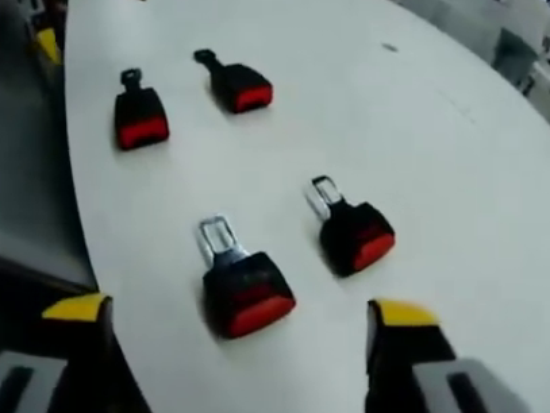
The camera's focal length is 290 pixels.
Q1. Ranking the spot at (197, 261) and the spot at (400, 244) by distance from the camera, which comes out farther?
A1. The spot at (400, 244) is the more distant one.

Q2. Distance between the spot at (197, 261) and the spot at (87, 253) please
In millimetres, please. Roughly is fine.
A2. I'd say 89 mm.

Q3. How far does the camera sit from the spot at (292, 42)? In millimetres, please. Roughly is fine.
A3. Somewhere near 438 mm.

